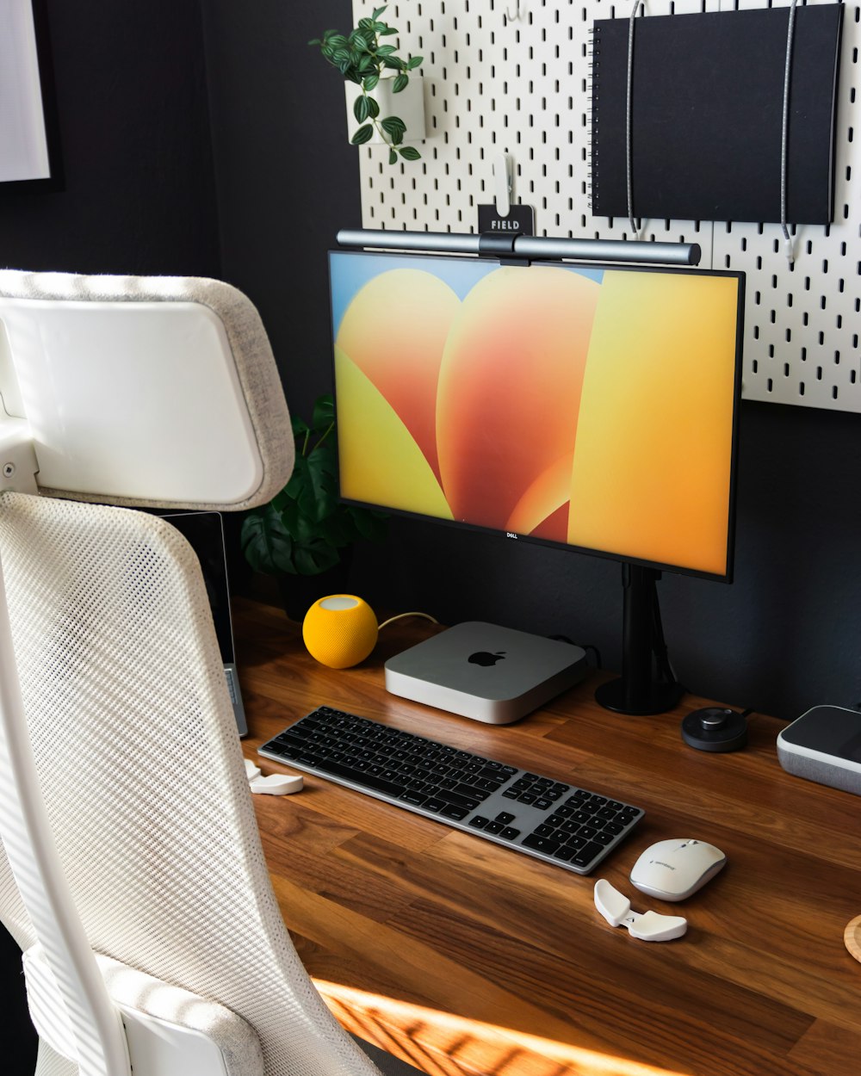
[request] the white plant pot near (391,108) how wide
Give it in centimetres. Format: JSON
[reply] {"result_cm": 10}
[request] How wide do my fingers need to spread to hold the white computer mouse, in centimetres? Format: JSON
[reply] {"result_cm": 6}
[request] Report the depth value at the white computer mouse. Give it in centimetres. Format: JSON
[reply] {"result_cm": 191}
